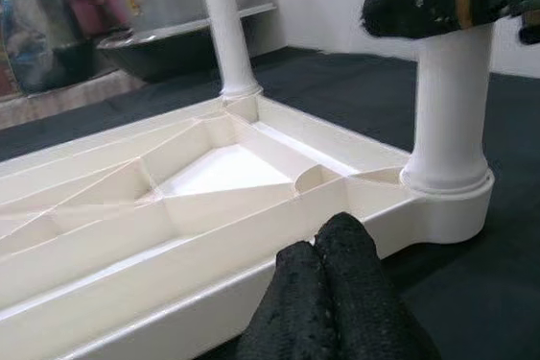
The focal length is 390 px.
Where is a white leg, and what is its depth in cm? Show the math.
Location: (240, 83)
Endpoints: (214, 45), (244, 37)
Span in the image = √((244 − 214)² + (45 − 37)²) = 31 px
Physical span ≈ 3.9 cm
Distance = focal length × physical span / span in the image = 390 × 3.9 / 31 = 49.1 cm
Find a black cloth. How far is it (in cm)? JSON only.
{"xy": [504, 301], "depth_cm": 21.7}
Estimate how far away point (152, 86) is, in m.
0.796
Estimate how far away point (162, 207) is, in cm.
30.6
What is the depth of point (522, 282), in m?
0.227
